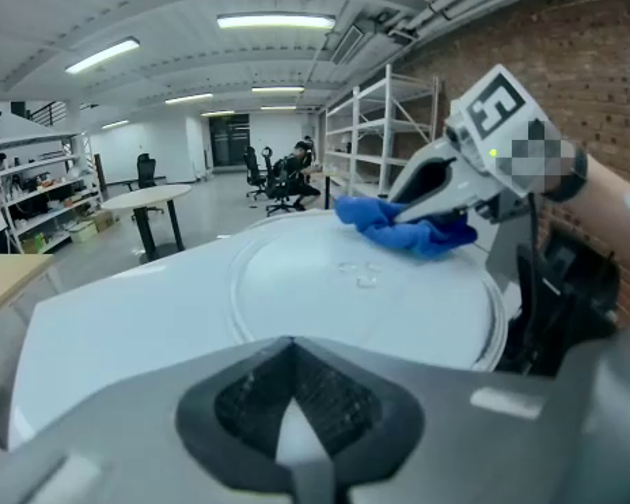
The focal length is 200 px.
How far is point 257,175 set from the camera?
12.761 feet

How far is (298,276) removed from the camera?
0.578ft

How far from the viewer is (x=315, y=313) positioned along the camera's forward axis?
149mm

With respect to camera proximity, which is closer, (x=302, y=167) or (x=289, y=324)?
(x=289, y=324)

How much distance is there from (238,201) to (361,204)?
4.198 metres

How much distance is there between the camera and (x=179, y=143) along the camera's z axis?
4622mm

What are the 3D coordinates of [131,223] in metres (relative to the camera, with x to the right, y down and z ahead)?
(-3.343, -0.484, 2.807)

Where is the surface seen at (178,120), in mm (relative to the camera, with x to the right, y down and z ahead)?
(-3827, -3810, 4353)

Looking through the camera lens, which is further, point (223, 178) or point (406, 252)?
point (223, 178)

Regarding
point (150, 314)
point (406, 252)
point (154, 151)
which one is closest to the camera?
point (150, 314)

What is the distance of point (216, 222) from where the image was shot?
9.878 feet

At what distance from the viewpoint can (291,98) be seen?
188.78 inches

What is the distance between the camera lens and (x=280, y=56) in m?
2.544

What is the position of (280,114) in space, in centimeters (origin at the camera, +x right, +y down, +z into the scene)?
(-87.8, -387.1, 496.3)

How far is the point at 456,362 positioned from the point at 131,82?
16.695 ft

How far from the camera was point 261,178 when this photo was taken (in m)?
3.905

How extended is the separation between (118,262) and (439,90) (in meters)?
4.173

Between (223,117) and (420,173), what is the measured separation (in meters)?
6.423

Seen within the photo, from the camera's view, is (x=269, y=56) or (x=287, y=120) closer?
(x=269, y=56)

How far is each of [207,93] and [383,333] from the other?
5.993 metres

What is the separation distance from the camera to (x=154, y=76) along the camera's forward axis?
2.244 m

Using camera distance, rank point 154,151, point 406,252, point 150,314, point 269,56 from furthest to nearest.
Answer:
point 154,151, point 269,56, point 406,252, point 150,314

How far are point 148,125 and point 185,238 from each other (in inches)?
197.41
